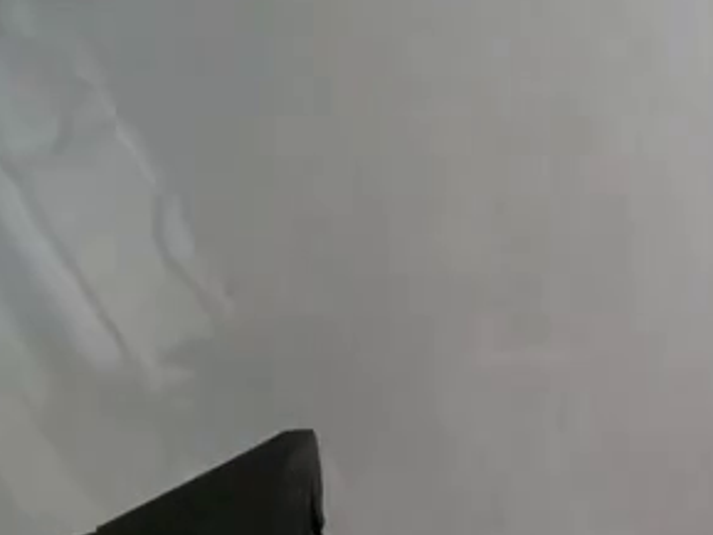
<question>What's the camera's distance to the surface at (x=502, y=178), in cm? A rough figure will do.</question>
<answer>30 centimeters</answer>
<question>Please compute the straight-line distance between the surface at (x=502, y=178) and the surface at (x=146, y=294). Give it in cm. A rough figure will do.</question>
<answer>13 centimeters</answer>
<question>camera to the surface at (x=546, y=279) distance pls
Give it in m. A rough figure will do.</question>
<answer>0.30 meters</answer>
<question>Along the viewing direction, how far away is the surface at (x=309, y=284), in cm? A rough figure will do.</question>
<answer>29 centimeters</answer>
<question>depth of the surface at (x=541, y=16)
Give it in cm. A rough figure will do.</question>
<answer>31 centimeters</answer>
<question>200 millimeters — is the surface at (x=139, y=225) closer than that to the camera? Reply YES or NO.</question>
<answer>NO</answer>
